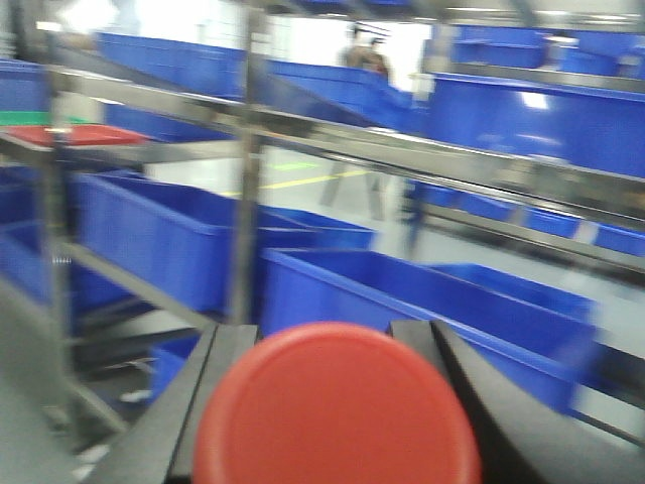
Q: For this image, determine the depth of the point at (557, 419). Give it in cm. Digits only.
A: 7.8
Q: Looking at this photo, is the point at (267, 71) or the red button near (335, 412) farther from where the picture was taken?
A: point at (267, 71)
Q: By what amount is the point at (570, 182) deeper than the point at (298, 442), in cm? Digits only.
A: 49.8
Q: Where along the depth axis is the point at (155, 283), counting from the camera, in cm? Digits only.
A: 107.3
